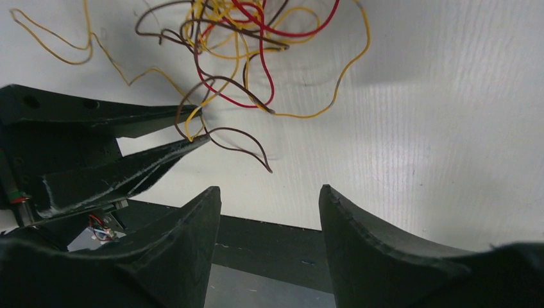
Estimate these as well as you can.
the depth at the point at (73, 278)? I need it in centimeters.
4.2 centimeters

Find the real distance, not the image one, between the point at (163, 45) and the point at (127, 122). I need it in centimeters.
7.0 centimeters

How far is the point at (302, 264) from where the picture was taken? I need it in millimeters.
358 millimeters

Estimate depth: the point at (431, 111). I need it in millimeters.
179 millimeters

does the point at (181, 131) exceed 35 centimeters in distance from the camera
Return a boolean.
false

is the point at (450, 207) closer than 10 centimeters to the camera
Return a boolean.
false

